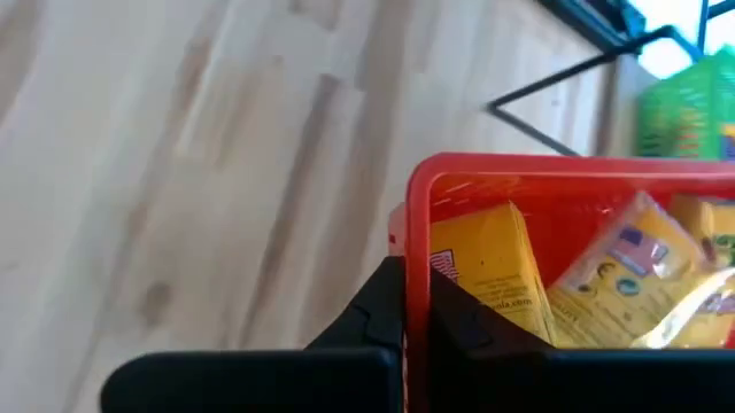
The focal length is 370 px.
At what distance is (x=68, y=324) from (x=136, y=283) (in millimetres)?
43

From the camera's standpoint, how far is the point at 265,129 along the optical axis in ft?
0.992

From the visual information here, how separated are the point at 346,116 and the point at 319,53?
0.059m

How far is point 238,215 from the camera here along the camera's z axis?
11.36 inches

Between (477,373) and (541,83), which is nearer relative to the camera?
(477,373)

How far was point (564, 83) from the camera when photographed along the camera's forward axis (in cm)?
48.6

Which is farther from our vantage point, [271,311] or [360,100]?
[360,100]

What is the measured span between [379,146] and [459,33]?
169 millimetres

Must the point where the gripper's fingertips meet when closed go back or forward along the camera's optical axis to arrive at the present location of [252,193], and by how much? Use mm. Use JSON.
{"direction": "forward", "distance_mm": 185}

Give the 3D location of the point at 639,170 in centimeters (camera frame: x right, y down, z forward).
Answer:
(6.8, -0.9, 9.4)

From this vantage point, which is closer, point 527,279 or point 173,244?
point 527,279

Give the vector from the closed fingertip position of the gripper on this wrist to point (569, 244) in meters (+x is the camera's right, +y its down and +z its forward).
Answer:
(0.062, -0.004, 0.029)

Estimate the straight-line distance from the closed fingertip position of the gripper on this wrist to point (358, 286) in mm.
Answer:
231

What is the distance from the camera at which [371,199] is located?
0.343 meters

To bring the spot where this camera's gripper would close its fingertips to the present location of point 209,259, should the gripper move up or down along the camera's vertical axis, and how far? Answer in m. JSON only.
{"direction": "down", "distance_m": 0.022}

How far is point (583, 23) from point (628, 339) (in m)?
0.527

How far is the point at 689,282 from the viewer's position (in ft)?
0.346

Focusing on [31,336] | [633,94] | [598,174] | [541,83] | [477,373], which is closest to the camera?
[477,373]

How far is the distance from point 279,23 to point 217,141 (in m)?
0.116

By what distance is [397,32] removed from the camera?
1.207 ft

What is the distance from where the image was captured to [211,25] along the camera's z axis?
287 mm

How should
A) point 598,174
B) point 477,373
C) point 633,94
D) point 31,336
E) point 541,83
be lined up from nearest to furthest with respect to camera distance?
point 477,373 < point 598,174 < point 31,336 < point 633,94 < point 541,83

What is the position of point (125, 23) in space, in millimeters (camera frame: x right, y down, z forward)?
(-177, -129, 261)

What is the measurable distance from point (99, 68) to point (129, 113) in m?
0.034

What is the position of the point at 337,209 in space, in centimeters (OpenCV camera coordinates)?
(-3.3, 0.3, 32.7)

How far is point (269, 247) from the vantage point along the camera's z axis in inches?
11.73

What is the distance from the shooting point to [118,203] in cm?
25.3
